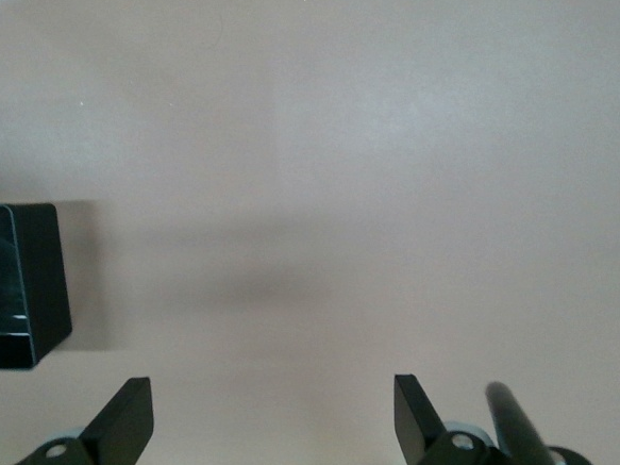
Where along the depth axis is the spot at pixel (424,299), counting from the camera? Close to 62.7cm.
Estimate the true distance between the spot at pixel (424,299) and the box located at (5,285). Close to 66.8cm.
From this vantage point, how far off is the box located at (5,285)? It's roughly 65.0cm from the lens.
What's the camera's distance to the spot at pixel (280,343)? About 65.5cm.
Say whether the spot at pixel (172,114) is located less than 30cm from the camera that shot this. no
